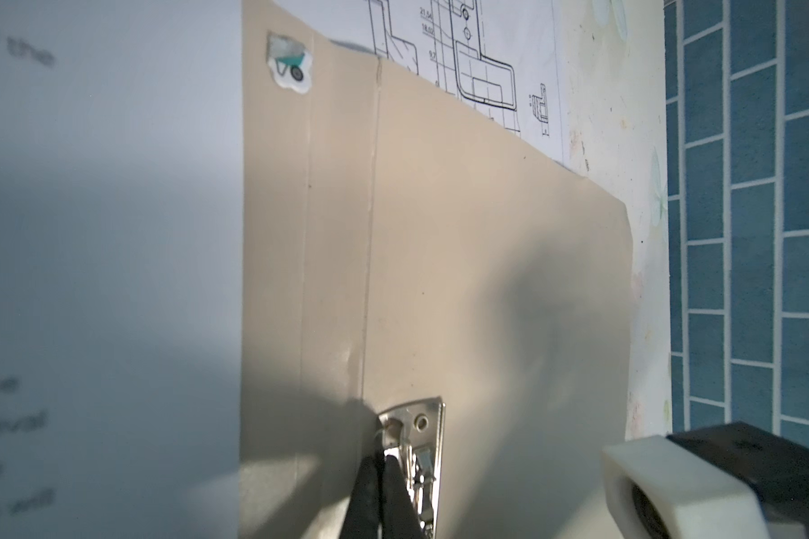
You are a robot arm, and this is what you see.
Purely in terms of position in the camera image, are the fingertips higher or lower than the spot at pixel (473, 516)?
higher
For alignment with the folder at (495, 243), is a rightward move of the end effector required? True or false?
true
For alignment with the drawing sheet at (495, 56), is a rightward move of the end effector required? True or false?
true
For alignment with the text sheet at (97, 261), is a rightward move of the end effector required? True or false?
false
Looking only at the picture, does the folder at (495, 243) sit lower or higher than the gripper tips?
higher
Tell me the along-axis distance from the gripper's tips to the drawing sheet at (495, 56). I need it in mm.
115 millimeters
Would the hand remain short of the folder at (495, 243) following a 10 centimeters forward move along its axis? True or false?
false
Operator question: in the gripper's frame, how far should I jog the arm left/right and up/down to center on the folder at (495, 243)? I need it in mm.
right: 55 millimeters / up: 45 millimeters
